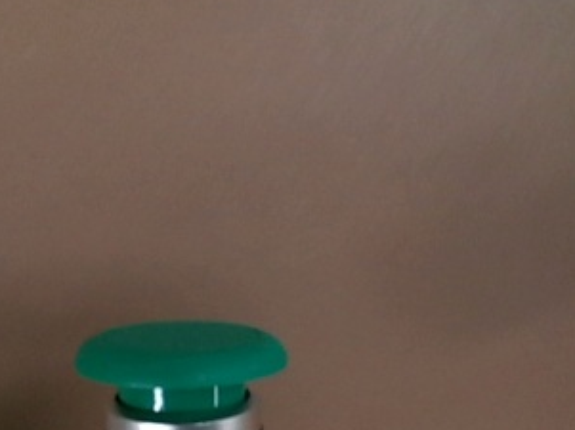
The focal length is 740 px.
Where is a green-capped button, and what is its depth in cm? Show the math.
Position in the image: (176, 371)
Endpoints: (79, 371), (277, 371)
Size in pixels = 277 − 79 = 198 px
Physical size ≈ 3.4 cm
Distance = focal length × physical size ÷ size in pixels = 740 × 3.4 ÷ 198 = 12.7 cm
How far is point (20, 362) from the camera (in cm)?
32.5
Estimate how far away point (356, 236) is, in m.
0.32
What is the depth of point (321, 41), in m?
0.30
